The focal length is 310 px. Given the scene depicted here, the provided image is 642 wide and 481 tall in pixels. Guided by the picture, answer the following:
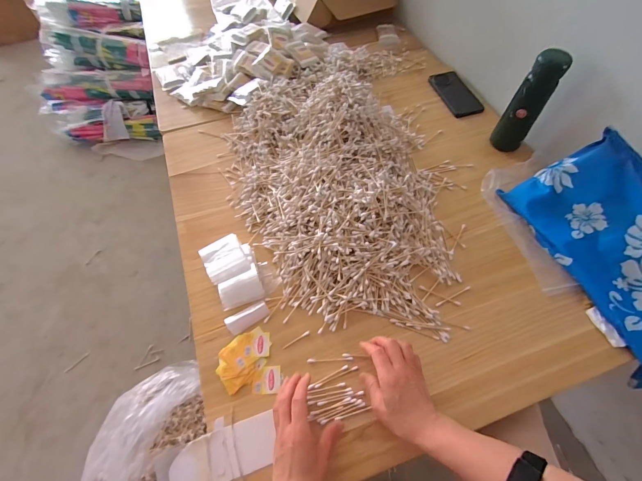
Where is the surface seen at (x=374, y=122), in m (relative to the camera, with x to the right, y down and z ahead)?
(0.108, -0.239, 0.629)

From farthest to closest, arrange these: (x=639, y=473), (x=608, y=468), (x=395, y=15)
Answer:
(x=395, y=15), (x=608, y=468), (x=639, y=473)

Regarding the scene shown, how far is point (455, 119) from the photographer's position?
0.690 metres

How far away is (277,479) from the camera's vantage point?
361mm

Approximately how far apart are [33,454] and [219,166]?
95.4cm

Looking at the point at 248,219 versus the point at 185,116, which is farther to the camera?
the point at 185,116

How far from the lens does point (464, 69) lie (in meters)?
0.781

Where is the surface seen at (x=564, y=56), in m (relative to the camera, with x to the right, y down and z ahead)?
(0.388, -0.293, 0.493)

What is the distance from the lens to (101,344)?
949 millimetres

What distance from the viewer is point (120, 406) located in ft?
2.567

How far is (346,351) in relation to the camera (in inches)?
18.48

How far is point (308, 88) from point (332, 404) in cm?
63.8

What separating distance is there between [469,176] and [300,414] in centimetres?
52.2

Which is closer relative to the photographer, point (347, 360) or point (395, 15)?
point (347, 360)

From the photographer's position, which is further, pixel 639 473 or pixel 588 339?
pixel 639 473

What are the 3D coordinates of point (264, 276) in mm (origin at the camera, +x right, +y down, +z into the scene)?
(-96, 61, 526)

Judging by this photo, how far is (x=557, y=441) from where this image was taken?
2.384ft

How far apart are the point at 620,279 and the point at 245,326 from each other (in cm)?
56.6

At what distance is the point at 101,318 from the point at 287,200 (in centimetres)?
84.5

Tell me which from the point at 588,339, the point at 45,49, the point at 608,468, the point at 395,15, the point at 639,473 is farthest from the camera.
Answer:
the point at 45,49

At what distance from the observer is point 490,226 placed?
54.6 centimetres

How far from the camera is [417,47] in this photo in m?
0.823

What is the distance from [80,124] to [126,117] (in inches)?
8.07
